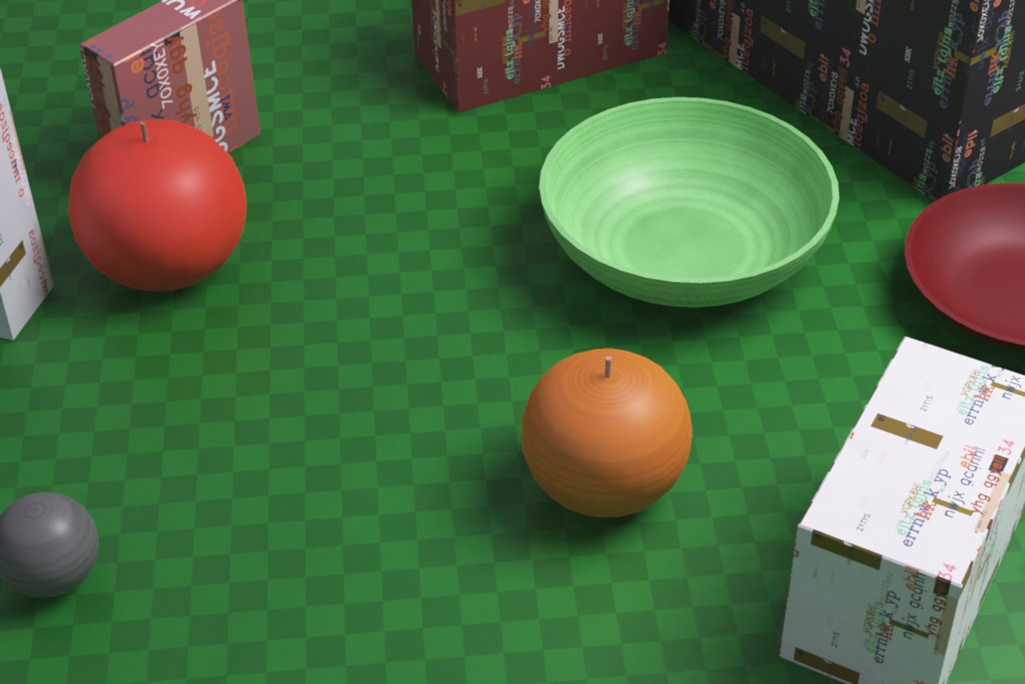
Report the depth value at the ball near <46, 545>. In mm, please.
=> Somewhere near 725 millimetres.
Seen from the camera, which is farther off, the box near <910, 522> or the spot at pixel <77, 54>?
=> It would be the spot at pixel <77, 54>.
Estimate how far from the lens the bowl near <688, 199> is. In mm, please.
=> 930 millimetres or so.
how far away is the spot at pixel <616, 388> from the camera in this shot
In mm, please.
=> 744 millimetres from the camera.
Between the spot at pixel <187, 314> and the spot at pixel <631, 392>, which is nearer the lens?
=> The spot at pixel <631, 392> is closer to the camera.
